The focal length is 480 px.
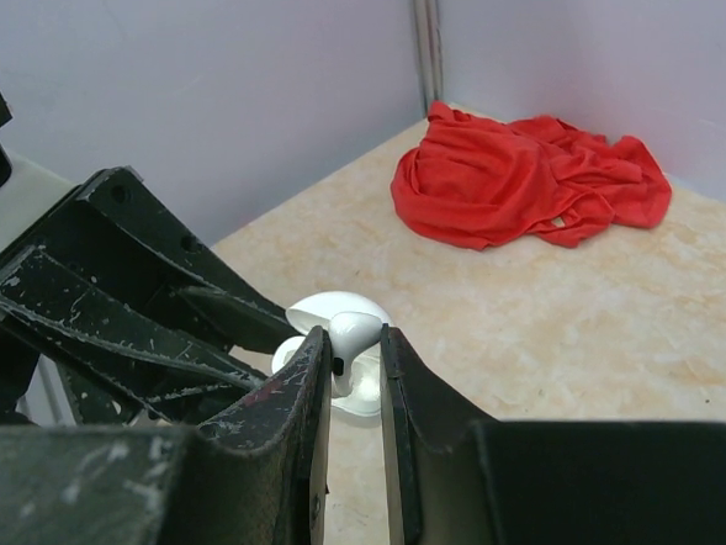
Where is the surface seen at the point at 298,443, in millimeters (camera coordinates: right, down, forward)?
(-9, 25, 72)

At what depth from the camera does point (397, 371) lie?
0.343 feet

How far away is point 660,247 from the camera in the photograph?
553mm

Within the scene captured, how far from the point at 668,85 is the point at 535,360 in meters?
0.39

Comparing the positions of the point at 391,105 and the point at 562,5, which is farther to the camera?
the point at 391,105

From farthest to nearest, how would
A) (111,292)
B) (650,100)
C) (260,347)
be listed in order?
1. (650,100)
2. (260,347)
3. (111,292)

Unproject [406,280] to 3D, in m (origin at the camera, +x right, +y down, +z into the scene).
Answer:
(0.053, 0.010, 0.593)

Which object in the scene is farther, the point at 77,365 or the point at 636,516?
the point at 77,365

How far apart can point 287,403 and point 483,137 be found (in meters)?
0.59

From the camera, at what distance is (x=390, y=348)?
122 millimetres

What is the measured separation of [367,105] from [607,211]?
438mm

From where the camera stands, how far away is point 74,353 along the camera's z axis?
0.611 ft

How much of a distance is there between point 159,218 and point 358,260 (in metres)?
0.44

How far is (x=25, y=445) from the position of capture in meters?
0.03

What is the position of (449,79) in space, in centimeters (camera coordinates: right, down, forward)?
(15.6, -34.9, 86.8)

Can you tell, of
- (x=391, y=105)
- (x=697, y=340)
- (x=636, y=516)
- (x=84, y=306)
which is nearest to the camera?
(x=636, y=516)

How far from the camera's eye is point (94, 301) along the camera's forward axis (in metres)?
0.18

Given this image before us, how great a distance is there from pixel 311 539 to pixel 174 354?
0.12 meters

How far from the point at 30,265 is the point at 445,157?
0.55m

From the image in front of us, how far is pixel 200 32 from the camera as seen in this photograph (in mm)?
619

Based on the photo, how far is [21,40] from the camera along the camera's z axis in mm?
517

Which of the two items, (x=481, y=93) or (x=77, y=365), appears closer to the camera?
(x=77, y=365)

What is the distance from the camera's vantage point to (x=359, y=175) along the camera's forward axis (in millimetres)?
773
